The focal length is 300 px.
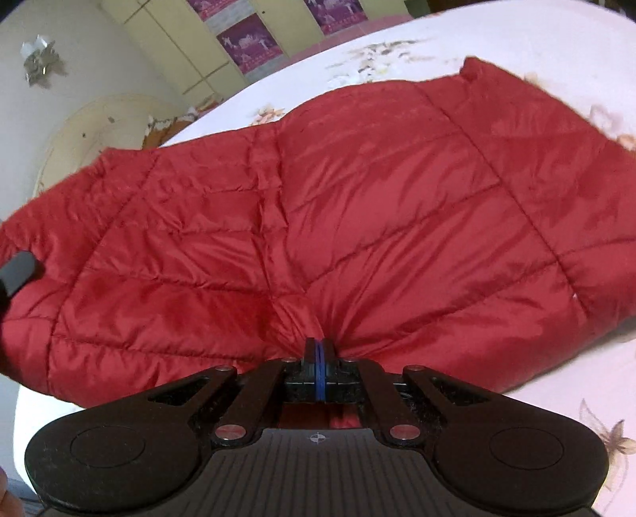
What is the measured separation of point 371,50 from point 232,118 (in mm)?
286

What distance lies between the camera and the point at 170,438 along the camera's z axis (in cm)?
5.1

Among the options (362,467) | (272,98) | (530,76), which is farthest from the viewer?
(272,98)

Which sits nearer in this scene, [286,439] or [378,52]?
[286,439]

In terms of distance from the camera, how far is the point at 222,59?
1.879 metres

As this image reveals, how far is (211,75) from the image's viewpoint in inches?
77.99

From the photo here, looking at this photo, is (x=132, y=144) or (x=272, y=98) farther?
(x=132, y=144)

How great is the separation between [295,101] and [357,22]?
2.189m

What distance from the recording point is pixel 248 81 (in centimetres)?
207.7

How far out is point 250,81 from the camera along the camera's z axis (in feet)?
6.837

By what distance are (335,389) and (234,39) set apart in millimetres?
2633

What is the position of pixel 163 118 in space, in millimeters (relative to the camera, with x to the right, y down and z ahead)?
(-1192, -1189, 1796)

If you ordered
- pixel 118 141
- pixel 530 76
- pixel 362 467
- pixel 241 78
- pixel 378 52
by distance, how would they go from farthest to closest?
pixel 241 78
pixel 118 141
pixel 378 52
pixel 530 76
pixel 362 467

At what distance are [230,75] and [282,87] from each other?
2.150 meters

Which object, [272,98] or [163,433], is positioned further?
[272,98]

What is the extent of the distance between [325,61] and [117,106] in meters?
1.764

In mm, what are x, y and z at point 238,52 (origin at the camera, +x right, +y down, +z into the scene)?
(-665, -1810, 1853)

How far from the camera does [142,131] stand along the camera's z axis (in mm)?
1585

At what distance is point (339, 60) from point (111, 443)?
23.02 inches

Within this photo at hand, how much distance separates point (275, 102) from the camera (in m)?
0.433

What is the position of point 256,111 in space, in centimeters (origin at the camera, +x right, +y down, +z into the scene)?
(-10.9, -27.9, 44.7)

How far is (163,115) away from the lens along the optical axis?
1.815 metres

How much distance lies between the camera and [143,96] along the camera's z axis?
1.615 m
